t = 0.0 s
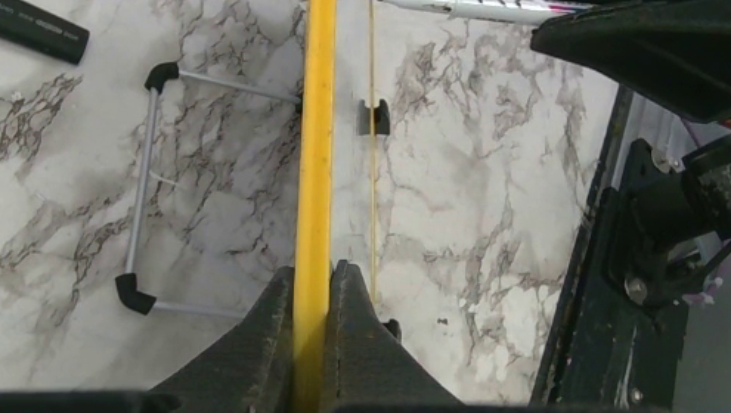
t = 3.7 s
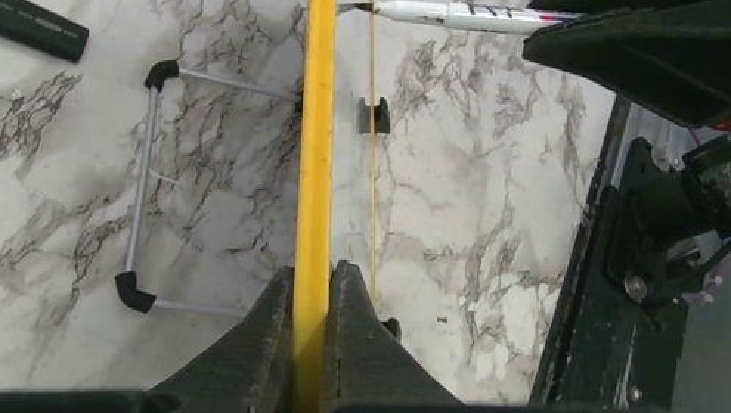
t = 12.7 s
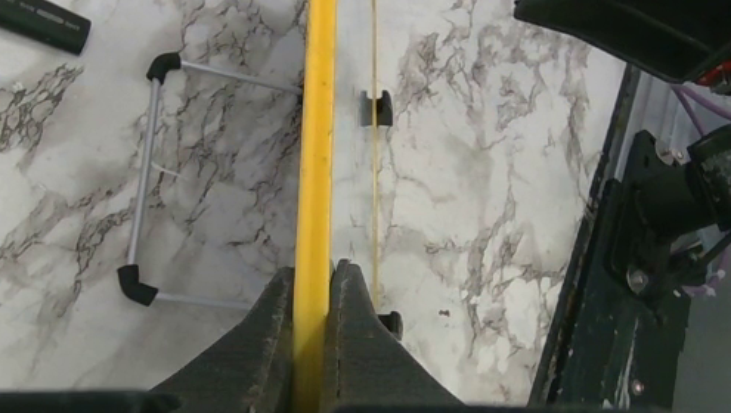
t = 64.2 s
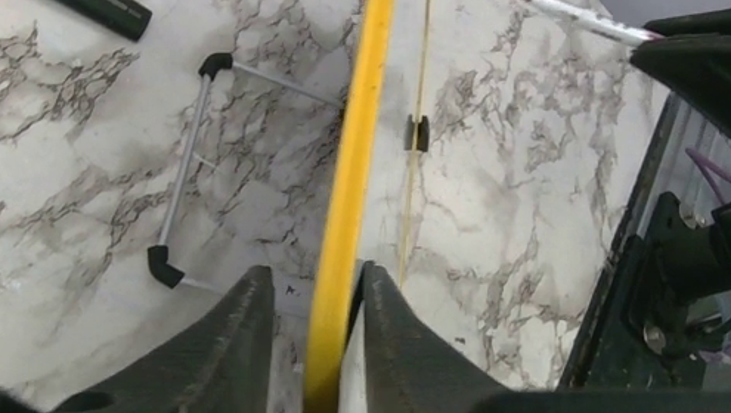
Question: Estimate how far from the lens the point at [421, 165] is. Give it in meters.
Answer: 0.490 metres

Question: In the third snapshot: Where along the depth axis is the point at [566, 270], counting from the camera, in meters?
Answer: 0.547 metres

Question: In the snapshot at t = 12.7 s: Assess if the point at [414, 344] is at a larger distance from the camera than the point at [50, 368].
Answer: yes

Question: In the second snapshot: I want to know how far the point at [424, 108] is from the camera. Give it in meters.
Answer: 0.522 metres

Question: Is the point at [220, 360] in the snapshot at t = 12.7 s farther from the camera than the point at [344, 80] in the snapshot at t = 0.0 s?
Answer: no

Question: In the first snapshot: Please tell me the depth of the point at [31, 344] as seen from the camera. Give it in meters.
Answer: 0.303 metres

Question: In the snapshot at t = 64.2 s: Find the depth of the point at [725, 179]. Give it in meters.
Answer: 0.786 metres

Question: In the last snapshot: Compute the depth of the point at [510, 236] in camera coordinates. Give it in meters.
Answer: 0.522 metres

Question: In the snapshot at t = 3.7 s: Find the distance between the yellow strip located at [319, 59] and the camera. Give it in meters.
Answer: 0.135 metres

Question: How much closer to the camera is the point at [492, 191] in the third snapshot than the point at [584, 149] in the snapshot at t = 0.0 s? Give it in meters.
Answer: 0.104 metres

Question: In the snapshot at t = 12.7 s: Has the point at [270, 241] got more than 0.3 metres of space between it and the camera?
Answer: yes

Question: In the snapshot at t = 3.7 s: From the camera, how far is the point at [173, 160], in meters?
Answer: 0.378 metres

